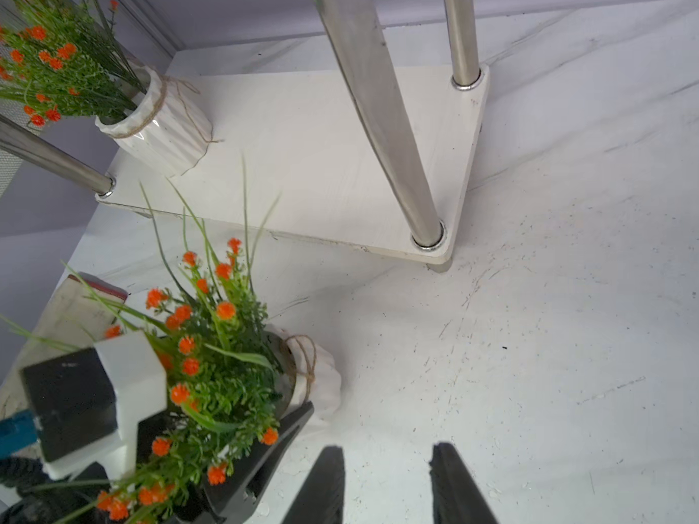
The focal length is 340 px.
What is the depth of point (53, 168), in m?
0.427
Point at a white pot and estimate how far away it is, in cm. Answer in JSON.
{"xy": [167, 131], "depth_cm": 39.4}
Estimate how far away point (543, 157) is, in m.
0.359
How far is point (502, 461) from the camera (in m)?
0.282
